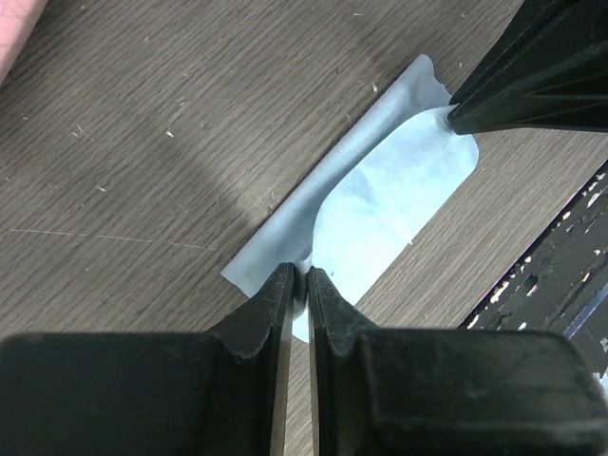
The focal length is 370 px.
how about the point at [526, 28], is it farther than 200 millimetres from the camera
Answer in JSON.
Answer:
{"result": false}
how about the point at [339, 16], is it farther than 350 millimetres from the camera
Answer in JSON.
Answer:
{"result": false}
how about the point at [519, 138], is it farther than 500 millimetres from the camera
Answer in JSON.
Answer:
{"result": false}
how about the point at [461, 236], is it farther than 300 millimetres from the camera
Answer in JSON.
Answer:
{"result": false}
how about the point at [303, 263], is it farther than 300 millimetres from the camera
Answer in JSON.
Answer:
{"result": false}
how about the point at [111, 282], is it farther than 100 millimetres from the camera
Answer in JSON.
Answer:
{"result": true}
